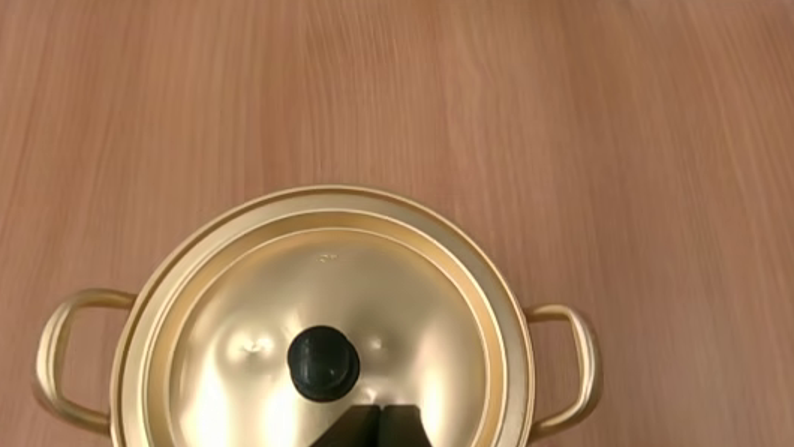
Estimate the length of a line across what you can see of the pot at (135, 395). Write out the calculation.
Physical size ≈ 20.7 cm
Edge pixels: (36, 377), (592, 336)
Apparent size = √((592 - 36)² + (377 - 336)²) = 558 px
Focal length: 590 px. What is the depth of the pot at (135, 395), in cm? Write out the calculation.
Distance = focal length × physical size / apparent size = 590 × 20.7 / 558 = 21.9 cm
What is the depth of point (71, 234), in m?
0.321
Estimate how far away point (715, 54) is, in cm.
41.7
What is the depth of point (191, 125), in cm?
35.2
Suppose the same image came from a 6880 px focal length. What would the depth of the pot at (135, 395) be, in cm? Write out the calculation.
Distance = focal length × physical size / apparent size = 6880 × 20.7 / 558 = 255.2 cm
